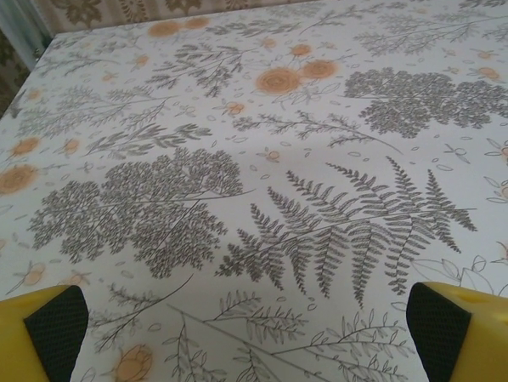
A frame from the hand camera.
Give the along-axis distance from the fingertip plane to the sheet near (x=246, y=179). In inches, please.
Estimated 5.8 in.
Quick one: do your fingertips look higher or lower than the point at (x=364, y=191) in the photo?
In the photo, the fingertips appear lower than the point at (x=364, y=191).
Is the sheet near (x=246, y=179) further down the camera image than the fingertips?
No.
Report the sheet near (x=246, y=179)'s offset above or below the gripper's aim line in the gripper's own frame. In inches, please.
Move 1.4 in down.
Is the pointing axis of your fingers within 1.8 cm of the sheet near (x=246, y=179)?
no
